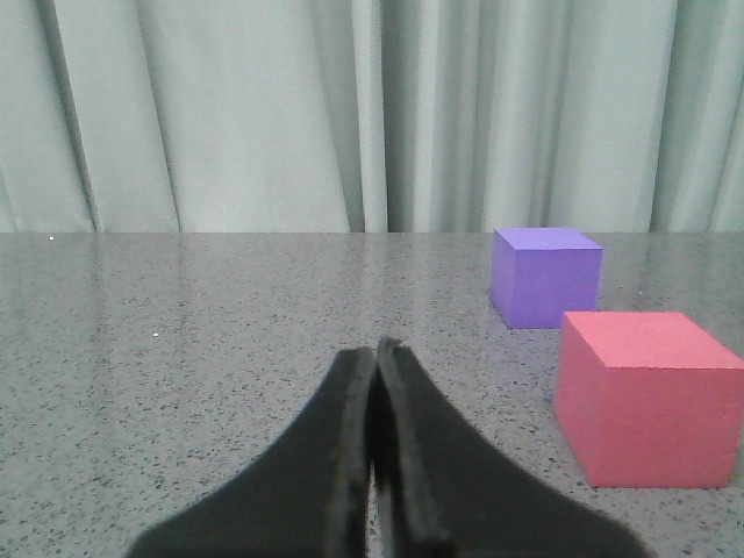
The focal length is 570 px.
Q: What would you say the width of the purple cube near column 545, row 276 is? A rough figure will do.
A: 8 cm.
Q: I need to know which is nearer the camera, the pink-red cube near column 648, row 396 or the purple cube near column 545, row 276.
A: The pink-red cube.
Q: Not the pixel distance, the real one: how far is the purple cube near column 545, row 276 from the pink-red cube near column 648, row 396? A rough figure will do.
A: 17 cm.
